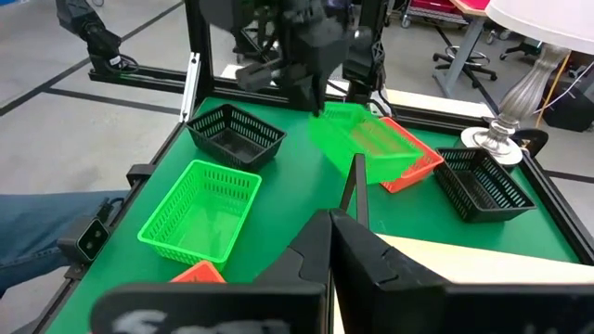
- Which of the green basket near (x=190, y=230) and the orange basket near (x=432, y=159) is the camera farther from?
= orange basket
- Measure the width of the black basket near (x=485, y=194) from the image. Use inches. Leave out the unit.
= 6.3
- how wide would u say the green basket near (x=190, y=230) is
Use inches. Leave out the unit.
= 4.6
